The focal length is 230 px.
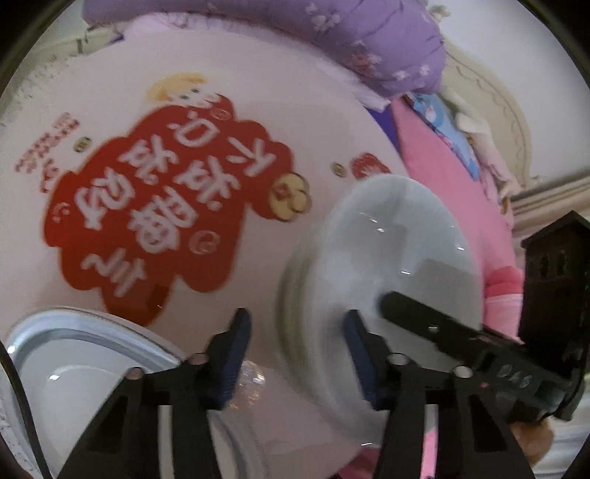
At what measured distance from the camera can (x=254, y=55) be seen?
0.239m

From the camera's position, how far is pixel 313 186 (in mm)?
228

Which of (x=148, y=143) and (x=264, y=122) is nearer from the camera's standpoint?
(x=148, y=143)

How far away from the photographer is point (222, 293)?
0.169 m

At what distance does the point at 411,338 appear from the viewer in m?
0.147

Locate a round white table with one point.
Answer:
(258,122)

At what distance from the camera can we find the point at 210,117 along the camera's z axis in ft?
0.631

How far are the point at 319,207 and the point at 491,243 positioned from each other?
3.819 ft

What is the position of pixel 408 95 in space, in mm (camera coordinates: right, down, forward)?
(414, -583, 646)

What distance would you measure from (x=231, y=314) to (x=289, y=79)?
29.8cm

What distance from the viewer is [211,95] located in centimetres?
19.8

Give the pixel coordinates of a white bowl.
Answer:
[391,254]

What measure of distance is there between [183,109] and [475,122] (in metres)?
1.192

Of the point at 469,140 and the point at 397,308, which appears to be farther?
the point at 469,140

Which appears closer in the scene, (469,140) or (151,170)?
(151,170)

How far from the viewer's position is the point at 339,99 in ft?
0.944

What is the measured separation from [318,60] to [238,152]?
1.434 ft

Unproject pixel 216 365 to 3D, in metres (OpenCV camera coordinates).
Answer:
(-0.029, 0.041, 0.077)

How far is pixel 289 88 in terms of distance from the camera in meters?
0.249
